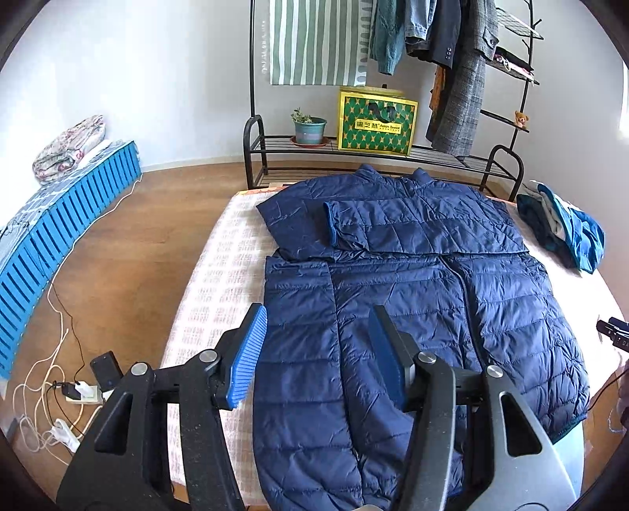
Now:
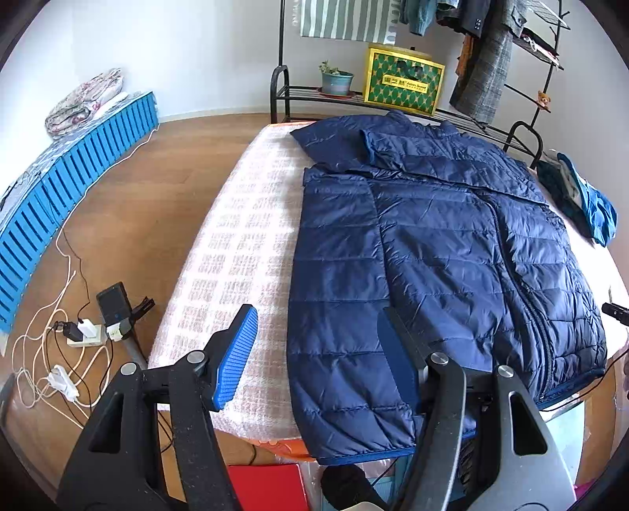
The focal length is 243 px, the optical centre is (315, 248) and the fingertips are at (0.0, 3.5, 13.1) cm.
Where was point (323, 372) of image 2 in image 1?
[283, 463]
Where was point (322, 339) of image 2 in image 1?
[281, 436]
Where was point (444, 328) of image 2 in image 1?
[394, 425]
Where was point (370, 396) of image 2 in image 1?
[324, 481]
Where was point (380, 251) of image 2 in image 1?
[337, 351]
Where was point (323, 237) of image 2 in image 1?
[282, 338]
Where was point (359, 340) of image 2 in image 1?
[313, 438]
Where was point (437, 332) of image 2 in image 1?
[386, 430]
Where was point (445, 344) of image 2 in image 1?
[394, 440]
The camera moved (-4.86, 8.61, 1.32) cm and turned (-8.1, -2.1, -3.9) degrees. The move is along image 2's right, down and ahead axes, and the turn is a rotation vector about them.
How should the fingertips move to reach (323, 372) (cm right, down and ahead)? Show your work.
Same point in image 1: (283, 463)
Lens distortion: too large to triangulate
Depth by eye: about 19.8 cm
Right of the camera: about 0.7 cm
Down from the camera: about 11.1 cm
Offset = (right, down, depth) - fingertips = (0.7, 11.1, 19.8) - (0.0, 3.5, 13.1) = (0.7, 7.6, 6.7) cm
If I closed now, would that point be between the fingertips? no
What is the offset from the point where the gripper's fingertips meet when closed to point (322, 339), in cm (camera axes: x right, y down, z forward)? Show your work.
Same point in image 1: (281, 436)
Lens distortion: too large to triangulate
Depth by eye: about 22.1 cm
Right of the camera: about 0.6 cm
Down from the camera: about 8.7 cm
Offset = (right, down, depth) - fingertips = (0.6, 8.7, 22.1) - (0.0, 3.5, 13.1) = (0.6, 5.2, 9.0) cm
If I closed now, would that point be between the fingertips? no
